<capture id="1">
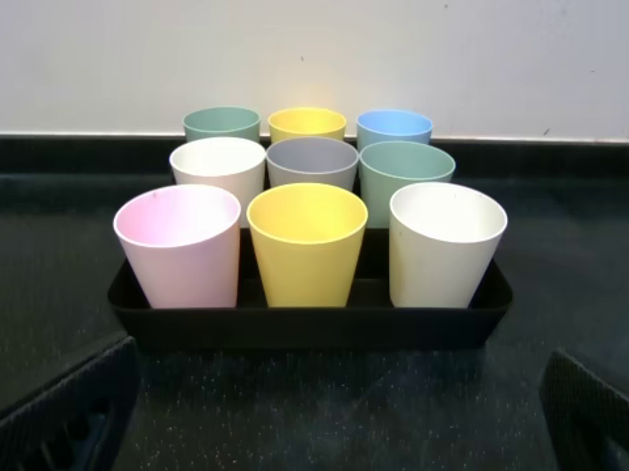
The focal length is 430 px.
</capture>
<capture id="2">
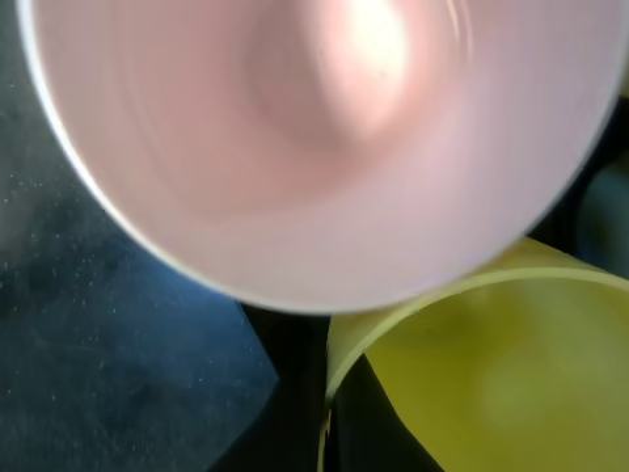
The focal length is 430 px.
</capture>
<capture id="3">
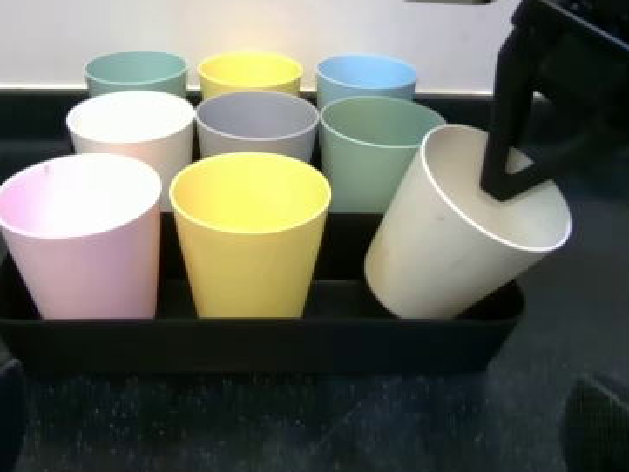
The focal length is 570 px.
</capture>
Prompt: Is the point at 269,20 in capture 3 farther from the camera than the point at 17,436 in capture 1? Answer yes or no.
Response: yes

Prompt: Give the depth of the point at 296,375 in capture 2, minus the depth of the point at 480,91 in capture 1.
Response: -14.6 in

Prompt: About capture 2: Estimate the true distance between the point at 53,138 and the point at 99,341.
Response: 3.2 in

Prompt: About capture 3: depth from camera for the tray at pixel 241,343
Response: 10.3 in

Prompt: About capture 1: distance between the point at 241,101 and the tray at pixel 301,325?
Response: 11.2 in

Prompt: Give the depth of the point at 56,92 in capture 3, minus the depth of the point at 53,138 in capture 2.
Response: 12.1 in

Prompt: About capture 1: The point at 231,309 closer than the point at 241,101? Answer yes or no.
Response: yes

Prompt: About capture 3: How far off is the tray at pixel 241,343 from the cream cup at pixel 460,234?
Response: 4.3 in

